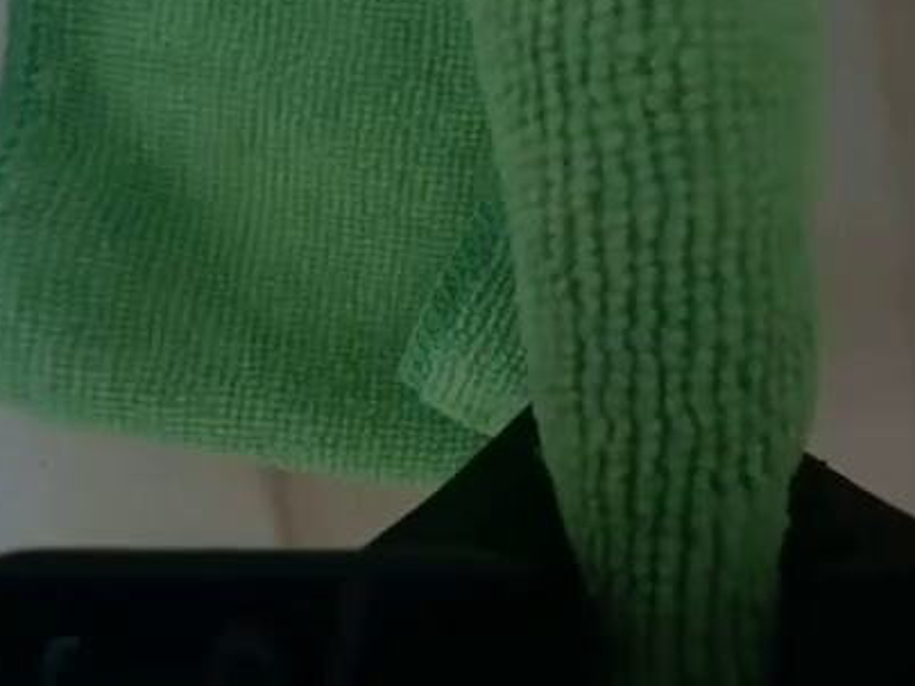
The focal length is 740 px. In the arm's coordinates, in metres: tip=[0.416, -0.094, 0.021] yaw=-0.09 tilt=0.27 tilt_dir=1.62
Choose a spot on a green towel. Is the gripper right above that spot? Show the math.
Green towel: pixel (657, 397)
Where the gripper would land: (637, 418)
Gap right in the image ≈ 0.000 m
Gap up in the image ≈ 0.013 m
Image right, in the arm's axes = (cos(yaw), sin(yaw)) = (cos(-0.09), sin(-0.09)) = (0.996, -0.090)
Image up, in the arm's axes = (-sin(yaw), cos(yaw)) = (0.090, 0.996)
Move = gap right * image right + gap up * image up = 0.000 * (0.996, -0.090) + 0.013 * (0.090, 0.996) = (0.001, 0.013) m
Goal = tip + move = (0.416, -0.094) + (0.001, 0.013) = (0.417, -0.081) m
Distance to move = sqrt(0.001^2 + 0.013^2) = 0.013 m
Lined up (within 0.02 m)? 0.013 < 0.02, so yes
